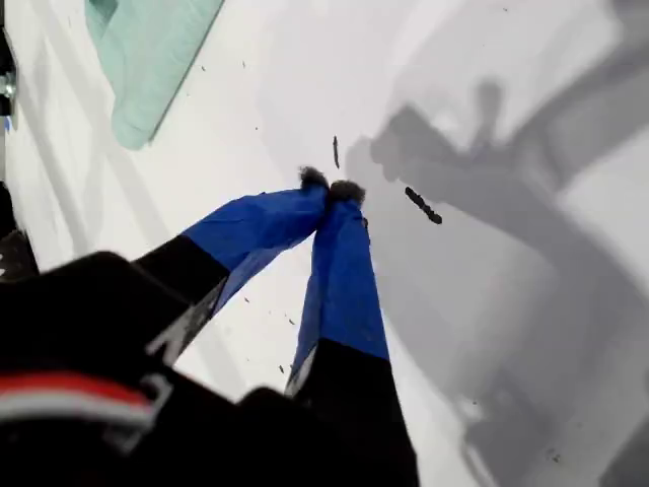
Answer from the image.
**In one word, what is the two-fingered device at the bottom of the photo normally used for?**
Gripping

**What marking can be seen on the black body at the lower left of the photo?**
It bears a red and white stripe.

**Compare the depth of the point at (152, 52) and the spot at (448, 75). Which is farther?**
the point at (152, 52)

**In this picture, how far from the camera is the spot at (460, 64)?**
12.2 cm

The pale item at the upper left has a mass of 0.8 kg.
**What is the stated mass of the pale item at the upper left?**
Its stated mass is 0.8 kg.

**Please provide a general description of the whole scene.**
A black gripper with two fingers wrapped in blue material reaches over a white surface, and the tips of its fingers are dark and close together. Small dark fragments are scattered on the surface, and a pale green cloth-like item lies towards the upper left. Large grey shadows fall across the right side.

